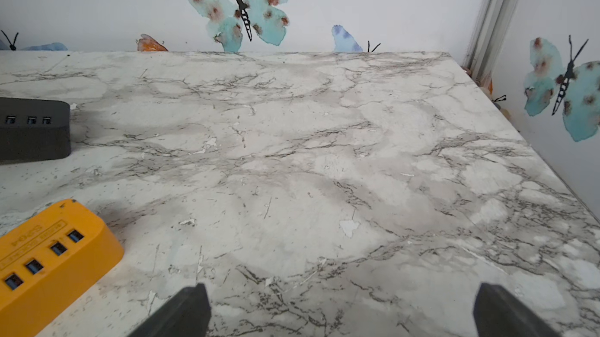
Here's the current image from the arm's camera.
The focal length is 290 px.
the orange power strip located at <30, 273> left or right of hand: left
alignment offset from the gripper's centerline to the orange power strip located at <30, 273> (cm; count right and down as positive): [-17.3, 5.0]
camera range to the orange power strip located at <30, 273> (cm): 16.5
